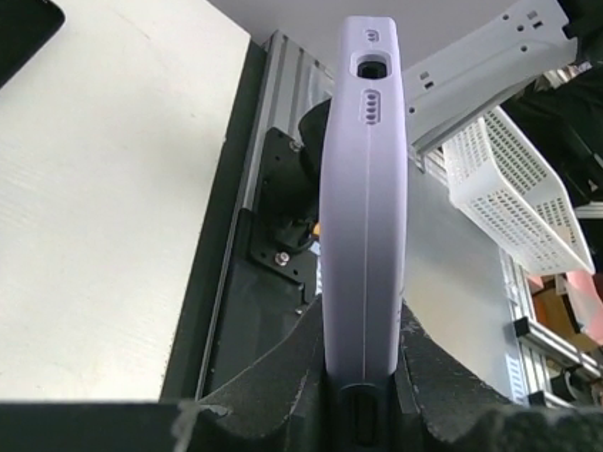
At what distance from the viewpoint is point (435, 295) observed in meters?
0.74

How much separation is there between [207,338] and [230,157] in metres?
0.21

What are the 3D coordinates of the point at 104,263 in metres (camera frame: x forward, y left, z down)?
(0.448, 0.149, 0.029)

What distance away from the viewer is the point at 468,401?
0.246ft

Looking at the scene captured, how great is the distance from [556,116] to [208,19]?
142.3 centimetres

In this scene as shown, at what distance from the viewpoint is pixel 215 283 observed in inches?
20.15

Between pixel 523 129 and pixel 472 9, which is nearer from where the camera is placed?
pixel 472 9

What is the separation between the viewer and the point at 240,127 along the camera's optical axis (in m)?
0.64

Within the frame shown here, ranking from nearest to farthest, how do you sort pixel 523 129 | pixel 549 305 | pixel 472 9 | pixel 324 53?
1. pixel 472 9
2. pixel 324 53
3. pixel 523 129
4. pixel 549 305

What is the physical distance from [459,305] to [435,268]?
63 mm

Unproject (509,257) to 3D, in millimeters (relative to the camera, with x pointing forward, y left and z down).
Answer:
(969, -374, 56)

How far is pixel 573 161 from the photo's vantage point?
1.78m

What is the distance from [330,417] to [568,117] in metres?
1.92

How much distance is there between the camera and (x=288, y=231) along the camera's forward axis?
1.925 ft

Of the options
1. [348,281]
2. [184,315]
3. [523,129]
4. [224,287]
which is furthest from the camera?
[523,129]

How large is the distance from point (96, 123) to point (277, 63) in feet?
1.03

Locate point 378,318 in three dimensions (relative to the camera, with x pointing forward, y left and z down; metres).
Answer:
(0.085, -0.012, 0.014)

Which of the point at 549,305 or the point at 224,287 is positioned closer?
the point at 224,287

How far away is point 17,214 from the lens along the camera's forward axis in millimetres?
421

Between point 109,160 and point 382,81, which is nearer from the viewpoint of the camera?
point 382,81

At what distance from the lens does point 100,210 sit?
1.535 ft

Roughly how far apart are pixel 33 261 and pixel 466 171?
0.66m

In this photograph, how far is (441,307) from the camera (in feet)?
2.41
